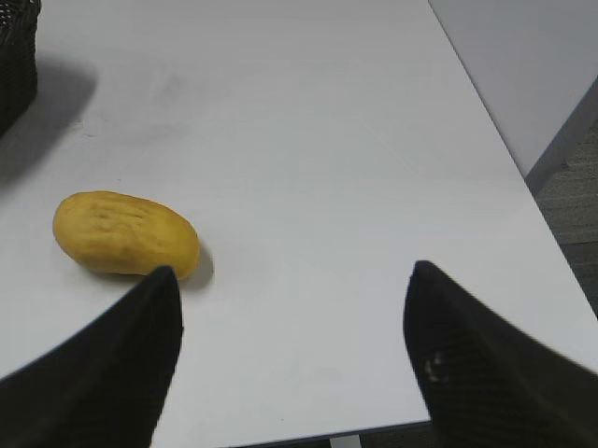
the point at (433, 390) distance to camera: 4in
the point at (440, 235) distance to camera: 16in
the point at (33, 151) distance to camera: 17in
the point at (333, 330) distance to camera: 13in
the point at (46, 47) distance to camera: 21in
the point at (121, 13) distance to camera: 23in
